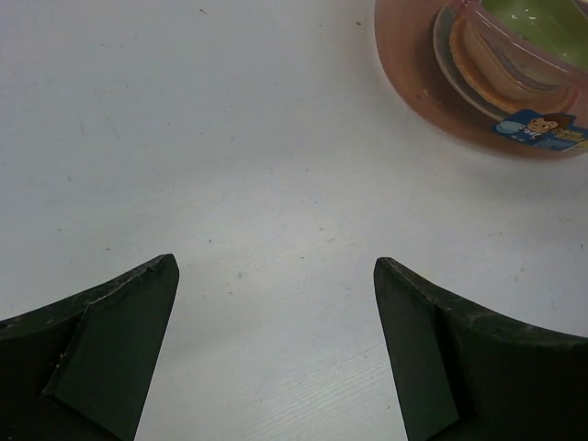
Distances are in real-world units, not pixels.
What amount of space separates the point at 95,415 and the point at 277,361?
0.263 m

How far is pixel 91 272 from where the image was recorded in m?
0.329

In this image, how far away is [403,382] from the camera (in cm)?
11.5

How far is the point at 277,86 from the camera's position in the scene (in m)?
0.427

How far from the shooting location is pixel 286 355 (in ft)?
1.117

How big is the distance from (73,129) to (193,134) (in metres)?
0.119

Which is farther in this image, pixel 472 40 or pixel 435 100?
pixel 435 100

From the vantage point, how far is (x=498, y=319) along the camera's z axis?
0.266 feet

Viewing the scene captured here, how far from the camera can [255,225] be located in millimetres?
372

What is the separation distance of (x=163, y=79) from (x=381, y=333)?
1.185ft

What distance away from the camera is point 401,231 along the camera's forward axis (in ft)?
1.314

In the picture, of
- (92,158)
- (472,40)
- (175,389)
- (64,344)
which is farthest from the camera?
(472,40)

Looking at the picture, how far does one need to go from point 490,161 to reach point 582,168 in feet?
0.479

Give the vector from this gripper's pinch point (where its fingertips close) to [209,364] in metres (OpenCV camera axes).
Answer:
(-0.064, 0.110, 0.175)

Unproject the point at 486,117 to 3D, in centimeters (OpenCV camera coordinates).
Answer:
(22.9, -12.3, 41.0)

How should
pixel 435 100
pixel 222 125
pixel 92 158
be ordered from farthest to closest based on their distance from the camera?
pixel 435 100
pixel 222 125
pixel 92 158

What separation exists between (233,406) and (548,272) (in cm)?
39.0

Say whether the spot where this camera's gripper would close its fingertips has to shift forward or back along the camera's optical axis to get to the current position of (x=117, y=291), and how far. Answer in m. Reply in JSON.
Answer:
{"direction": "back", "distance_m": 0.048}

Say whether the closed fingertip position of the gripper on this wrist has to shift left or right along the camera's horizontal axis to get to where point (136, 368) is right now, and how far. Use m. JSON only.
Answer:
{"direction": "left", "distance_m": 0.042}

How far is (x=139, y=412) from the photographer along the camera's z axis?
116mm

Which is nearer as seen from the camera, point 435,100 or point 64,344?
point 64,344

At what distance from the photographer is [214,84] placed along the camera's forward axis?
412 millimetres

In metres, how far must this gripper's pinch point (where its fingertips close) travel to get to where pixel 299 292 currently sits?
0.218

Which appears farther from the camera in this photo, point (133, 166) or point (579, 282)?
point (579, 282)

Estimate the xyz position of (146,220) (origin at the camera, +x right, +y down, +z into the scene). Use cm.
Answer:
(-13.8, -0.4, 35.2)

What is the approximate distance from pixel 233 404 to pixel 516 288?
33.6 centimetres

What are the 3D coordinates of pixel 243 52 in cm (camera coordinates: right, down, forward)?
(-5.3, -20.7, 43.3)
